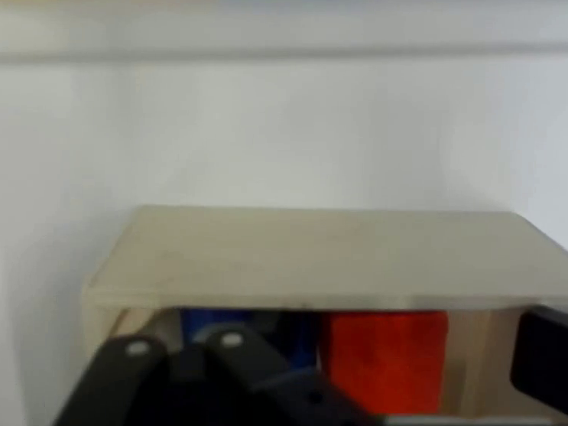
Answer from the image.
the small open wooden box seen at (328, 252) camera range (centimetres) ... 16.3
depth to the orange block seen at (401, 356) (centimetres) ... 16.3
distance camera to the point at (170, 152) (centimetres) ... 17.7
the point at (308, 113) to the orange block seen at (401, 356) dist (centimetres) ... 7.9
